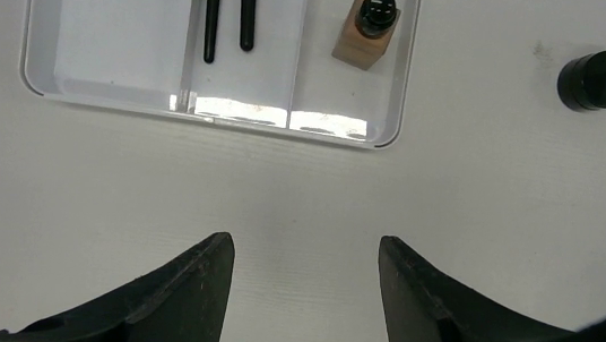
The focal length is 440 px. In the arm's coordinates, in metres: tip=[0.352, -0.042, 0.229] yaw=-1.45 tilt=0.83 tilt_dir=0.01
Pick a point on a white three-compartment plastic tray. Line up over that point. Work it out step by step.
White three-compartment plastic tray: at (114, 36)
Going straight down, the gripper lands at: (283, 198)
Error right in the image ≈ -0.129 m
Error up in the image ≈ 0.123 m
Image right, in the arm's axes = (cos(yaw), sin(yaw)) = (cos(-1.45), sin(-1.45)) = (0.121, -0.993)
Image up, in the arm's axes = (-sin(yaw), cos(yaw)) = (0.993, 0.121)
Move = error right * image right + error up * image up = -0.129 * (0.121, -0.993) + 0.123 * (0.993, 0.121) = (0.107, 0.143) m
Goal = tip + move = (0.352, -0.042) + (0.107, 0.143) = (0.459, 0.101) m
Distance to move = sqrt(0.107^2 + 0.143^2) = 0.179 m
Lined up to begin with (within 0.02 m)? 0.179 >= 0.02, so no
